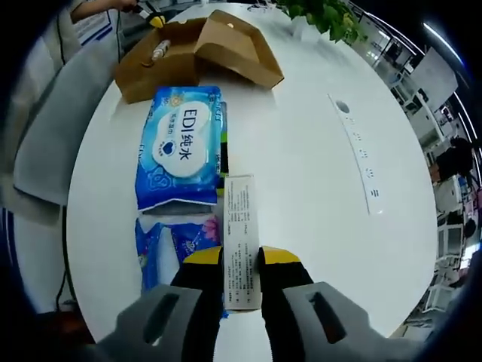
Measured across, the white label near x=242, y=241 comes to 2.7 cm.
